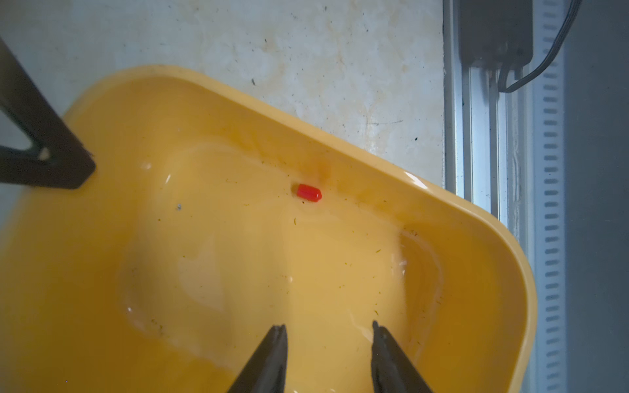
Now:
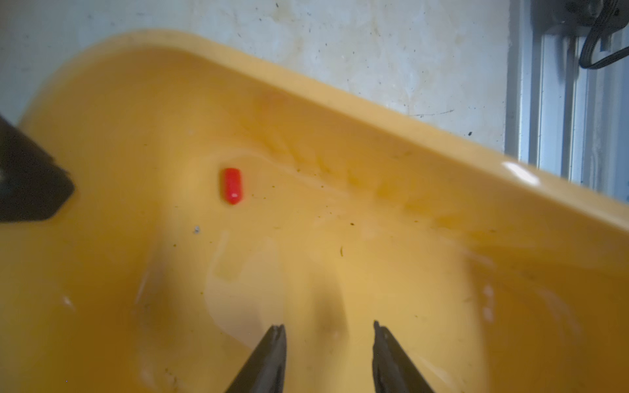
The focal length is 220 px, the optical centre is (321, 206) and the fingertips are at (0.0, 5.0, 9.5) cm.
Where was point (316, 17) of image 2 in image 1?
[295, 49]
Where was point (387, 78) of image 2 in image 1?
[350, 95]
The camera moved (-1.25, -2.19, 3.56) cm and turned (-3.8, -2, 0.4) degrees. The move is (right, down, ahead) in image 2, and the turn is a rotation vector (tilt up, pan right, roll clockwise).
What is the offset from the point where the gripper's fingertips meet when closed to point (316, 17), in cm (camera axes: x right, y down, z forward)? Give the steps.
Same point in image 1: (295, 49)
Lens distortion: small
Corrected for the turn = (295, 49) rotated by (3.8, 2, -0.4) degrees = (300, 27)
Disparity in x = 300 - 316 = -16 px
Pixels from centre = 300 - 321 = -21 px
Depth = (focal length * move right - pixels from centre * move ahead) / disparity = (220 * (-1.25) - (-21) * 3.56) / (-16) = (-275 - (-74.76)) / (-16) = -200.24 / (-16) = 12.5 cm
Right of the camera ≈ -0.3 cm
Down from the camera ≈ -10.1 cm
From the fingertips = (right, down, depth) - fingertips = (-0.3, -10.1, 12.5) - (0.0, 5.0, 9.5) = (-0.3, -15.1, 3.0) cm
Between the fingers? no
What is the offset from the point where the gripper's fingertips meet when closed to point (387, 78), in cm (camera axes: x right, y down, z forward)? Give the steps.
Same point in image 1: (350, 95)
Lens distortion: small
Corrected for the turn = (350, 95) rotated by (3.8, 2, -0.4) degrees = (358, 75)
Disparity in x = 358 - 387 = -29 px
Pixels from centre = 358 - 321 = 37 px
Depth = (focal length * move right - pixels from centre * move ahead) / disparity = (220 * (-1.25) - 37 * 3.56) / (-29) = (-275 - 131.72) / (-29) = -406.72 / (-29) = 14.0 cm
Right of the camera ≈ 4.2 cm
Down from the camera ≈ -7.7 cm
From the fingertips = (right, down, depth) - fingertips = (4.2, -7.7, 14.0) - (0.0, 5.0, 9.5) = (4.2, -12.7, 4.5) cm
Between the fingers? no
